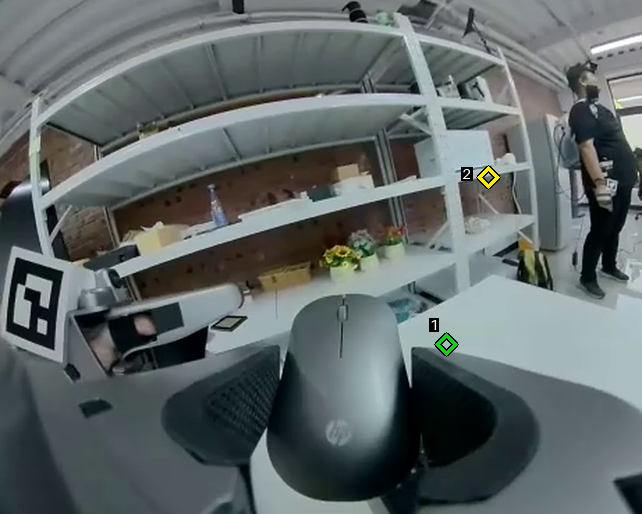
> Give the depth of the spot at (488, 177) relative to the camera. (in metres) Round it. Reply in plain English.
Looking through the camera, the spot at (488, 177) is about 1.8 m away.
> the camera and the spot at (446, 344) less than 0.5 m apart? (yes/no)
yes
